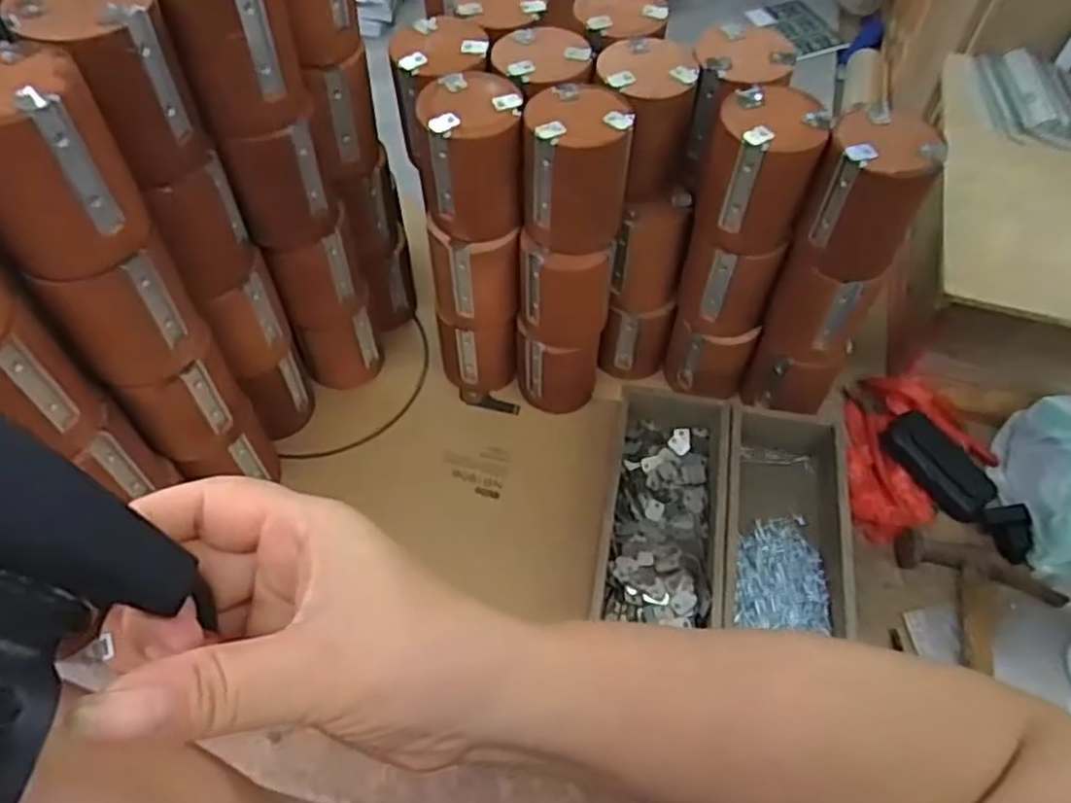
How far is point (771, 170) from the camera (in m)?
0.551
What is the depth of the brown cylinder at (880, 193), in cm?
57.5
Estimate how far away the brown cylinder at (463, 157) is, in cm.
58.2
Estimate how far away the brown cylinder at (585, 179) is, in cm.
57.6
